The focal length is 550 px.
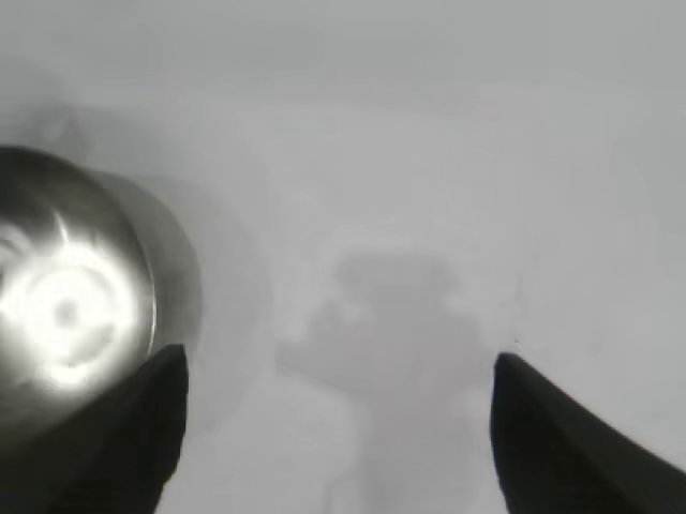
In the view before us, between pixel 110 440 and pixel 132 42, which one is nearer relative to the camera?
pixel 110 440

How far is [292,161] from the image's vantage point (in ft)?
1.498

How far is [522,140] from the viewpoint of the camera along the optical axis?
440 millimetres

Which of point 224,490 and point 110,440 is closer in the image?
point 110,440

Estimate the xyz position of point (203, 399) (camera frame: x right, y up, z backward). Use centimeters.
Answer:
(-11.2, -12.2, -43.3)

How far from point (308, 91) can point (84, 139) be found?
0.649 ft

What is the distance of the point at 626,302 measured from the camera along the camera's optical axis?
0.416m

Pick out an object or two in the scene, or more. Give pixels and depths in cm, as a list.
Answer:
- shiny round bowl (63, 310): 44.3 cm

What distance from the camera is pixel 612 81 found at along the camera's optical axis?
1.444 feet

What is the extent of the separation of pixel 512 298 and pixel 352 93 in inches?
8.33

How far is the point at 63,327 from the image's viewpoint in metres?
0.443

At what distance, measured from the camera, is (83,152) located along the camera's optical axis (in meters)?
0.476

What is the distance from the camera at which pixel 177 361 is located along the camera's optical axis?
115 mm

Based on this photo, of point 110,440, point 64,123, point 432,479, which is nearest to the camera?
point 110,440

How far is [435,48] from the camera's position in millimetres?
460

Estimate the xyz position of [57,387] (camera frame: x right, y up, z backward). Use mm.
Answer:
(-226, -111, -433)

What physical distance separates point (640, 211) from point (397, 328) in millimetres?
206

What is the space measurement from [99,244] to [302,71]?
0.219 metres
